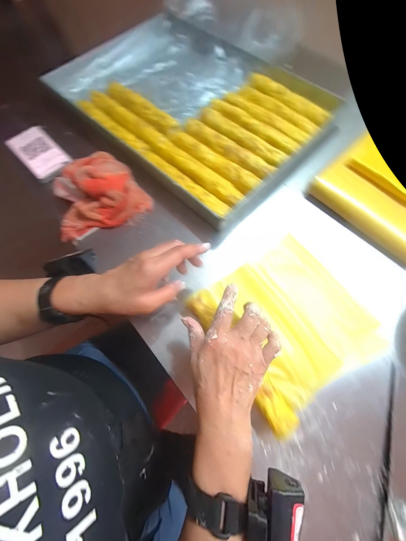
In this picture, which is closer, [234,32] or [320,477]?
[320,477]

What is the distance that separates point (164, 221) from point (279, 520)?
1.292 feet

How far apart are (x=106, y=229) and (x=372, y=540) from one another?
0.554 m

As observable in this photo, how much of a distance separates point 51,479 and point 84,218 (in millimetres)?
350

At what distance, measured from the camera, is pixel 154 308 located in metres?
0.254

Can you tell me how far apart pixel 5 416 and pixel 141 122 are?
19.86 inches

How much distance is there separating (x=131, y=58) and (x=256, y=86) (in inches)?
13.93

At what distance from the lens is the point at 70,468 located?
0.539 ft

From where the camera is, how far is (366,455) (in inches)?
10.53

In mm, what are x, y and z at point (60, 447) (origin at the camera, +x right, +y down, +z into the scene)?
(-113, 140, 166)

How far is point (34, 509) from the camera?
141mm

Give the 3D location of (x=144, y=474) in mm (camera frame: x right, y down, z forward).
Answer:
(-84, 294, 301)

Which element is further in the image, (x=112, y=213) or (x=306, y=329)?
(x=112, y=213)

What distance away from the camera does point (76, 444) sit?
17.5cm

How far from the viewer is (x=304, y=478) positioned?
10.26 inches

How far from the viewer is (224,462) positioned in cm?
19.9

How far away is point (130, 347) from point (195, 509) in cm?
31.9

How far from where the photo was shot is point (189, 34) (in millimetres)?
569

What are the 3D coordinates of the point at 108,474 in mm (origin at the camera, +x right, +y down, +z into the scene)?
(-86, 186, 190)

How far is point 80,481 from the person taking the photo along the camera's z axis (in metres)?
0.165

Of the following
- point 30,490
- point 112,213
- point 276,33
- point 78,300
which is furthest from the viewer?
point 276,33

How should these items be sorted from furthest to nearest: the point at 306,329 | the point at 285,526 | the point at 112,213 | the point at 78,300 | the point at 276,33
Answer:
the point at 276,33
the point at 112,213
the point at 306,329
the point at 78,300
the point at 285,526

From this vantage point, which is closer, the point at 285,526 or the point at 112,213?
the point at 285,526
